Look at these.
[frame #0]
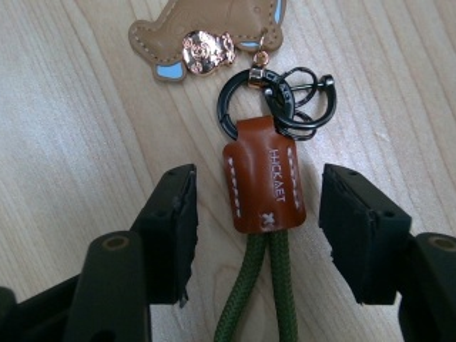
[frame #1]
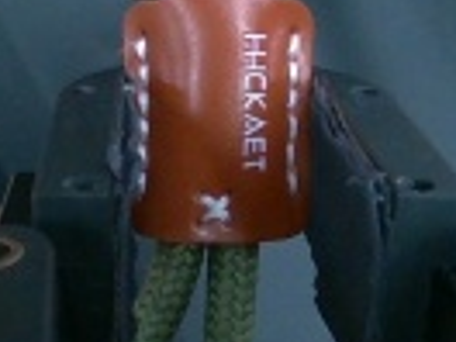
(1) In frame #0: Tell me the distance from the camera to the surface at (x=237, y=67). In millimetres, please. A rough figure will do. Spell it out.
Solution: One hundred fifteen millimetres.
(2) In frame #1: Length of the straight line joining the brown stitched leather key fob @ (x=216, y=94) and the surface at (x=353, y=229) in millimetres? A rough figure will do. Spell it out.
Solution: Twenty-two millimetres.
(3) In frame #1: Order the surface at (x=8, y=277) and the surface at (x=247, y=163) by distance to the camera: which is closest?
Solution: The surface at (x=8, y=277).
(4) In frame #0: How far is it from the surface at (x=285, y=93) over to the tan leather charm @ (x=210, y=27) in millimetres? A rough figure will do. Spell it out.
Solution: Thirty-six millimetres.
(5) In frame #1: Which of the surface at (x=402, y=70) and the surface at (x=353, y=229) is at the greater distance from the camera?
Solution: The surface at (x=402, y=70).
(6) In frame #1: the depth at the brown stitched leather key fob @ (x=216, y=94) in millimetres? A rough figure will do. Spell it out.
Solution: Ninety millimetres.
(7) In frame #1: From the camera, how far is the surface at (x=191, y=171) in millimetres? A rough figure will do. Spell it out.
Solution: Ninety-one millimetres.
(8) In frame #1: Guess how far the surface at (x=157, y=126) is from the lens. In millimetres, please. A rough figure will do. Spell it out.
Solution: Ninety-one millimetres.
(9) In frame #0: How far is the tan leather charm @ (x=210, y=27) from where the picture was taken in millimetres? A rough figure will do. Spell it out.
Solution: One hundred ten millimetres.
